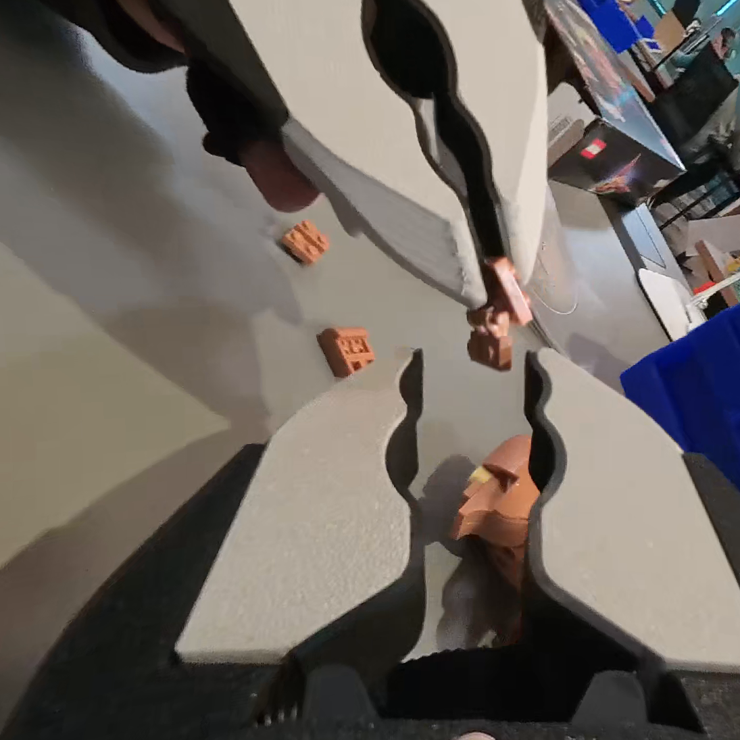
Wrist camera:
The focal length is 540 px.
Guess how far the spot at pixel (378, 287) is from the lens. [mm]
274 mm
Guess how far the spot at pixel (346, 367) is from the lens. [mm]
222 mm
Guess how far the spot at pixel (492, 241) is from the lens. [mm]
127 mm
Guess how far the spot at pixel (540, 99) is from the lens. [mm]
123 mm
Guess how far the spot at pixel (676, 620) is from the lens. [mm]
60 mm
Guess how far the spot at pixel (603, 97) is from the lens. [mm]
498 mm
